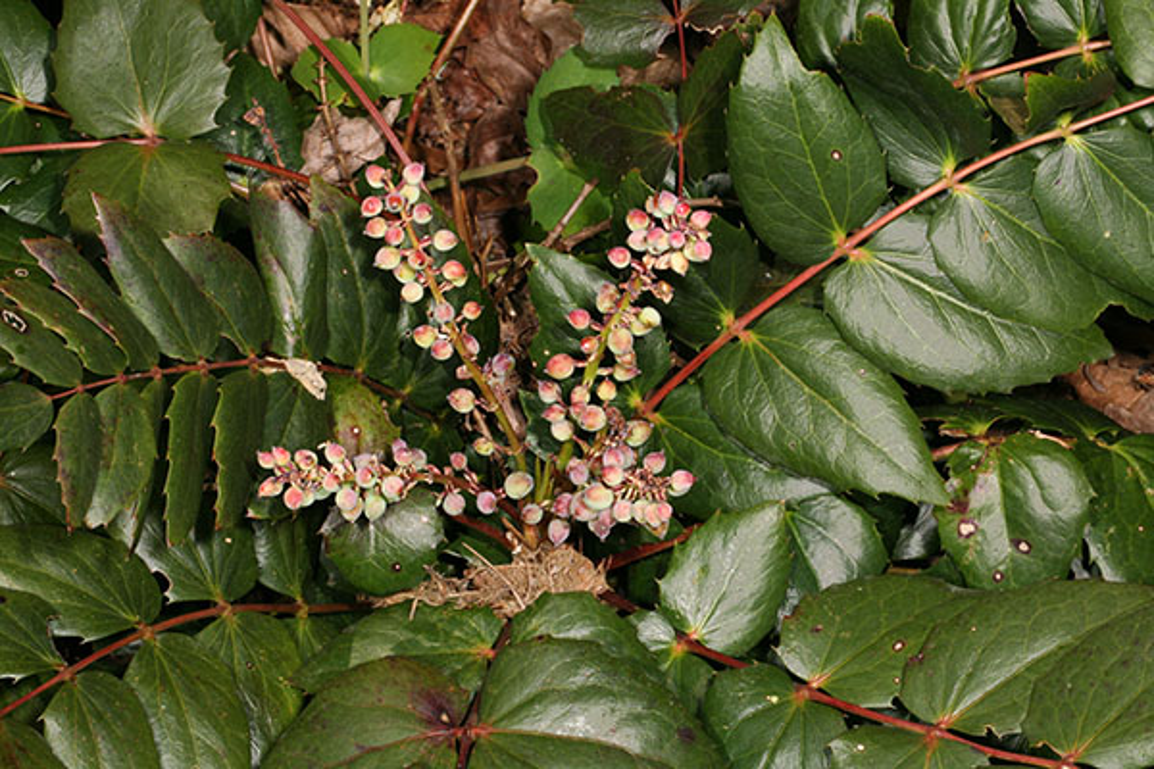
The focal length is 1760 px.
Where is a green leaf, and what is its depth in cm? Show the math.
Location: (941, 322)
Opposite edges: (829, 277), (1106, 356)
Size in the image = sqrt((1106 - 829)^2 + (356 - 277)^2) = 288 px
Actual size: about 6.9 cm
Distance = focal length * actual size / size in the image = 1760 * 6.9 / 288 = 42.2 cm
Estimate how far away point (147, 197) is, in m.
0.441
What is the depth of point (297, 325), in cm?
43.0
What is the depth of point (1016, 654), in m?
0.385
